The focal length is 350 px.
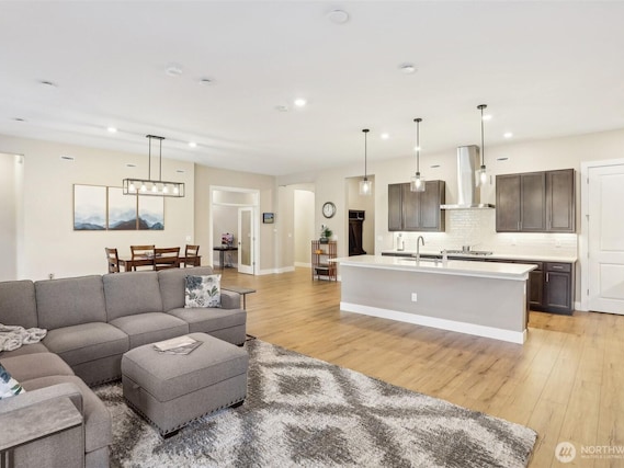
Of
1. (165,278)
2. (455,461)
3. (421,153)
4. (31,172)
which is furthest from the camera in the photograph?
(421,153)

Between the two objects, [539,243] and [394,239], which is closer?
[539,243]

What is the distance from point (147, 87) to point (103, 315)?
248 cm

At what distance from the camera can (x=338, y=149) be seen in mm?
7032

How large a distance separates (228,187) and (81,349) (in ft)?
22.9

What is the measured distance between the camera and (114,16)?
8.31 feet

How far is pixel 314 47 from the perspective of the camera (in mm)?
2983

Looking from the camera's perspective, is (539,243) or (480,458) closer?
(480,458)

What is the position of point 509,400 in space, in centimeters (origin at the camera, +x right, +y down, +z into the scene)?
(159, 134, 284)

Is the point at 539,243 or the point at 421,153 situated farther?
the point at 421,153

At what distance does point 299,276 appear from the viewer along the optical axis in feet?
32.2

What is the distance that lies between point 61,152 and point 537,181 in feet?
27.9

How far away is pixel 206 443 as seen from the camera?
2.24m

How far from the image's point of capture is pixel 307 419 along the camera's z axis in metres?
2.53

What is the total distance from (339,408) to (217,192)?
32.5ft

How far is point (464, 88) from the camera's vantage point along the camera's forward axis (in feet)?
12.8

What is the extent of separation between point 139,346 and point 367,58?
321cm

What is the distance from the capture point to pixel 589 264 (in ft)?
19.0

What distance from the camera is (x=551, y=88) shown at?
3.90 m

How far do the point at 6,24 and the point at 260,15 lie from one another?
1.96 metres

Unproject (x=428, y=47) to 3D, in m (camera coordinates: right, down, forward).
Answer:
(0.99, -1.60, 3.00)

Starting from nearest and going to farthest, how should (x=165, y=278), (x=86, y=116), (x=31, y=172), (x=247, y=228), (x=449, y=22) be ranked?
(x=449, y=22), (x=165, y=278), (x=86, y=116), (x=31, y=172), (x=247, y=228)

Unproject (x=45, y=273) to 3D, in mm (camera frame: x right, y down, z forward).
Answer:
(-4837, 714, 6220)
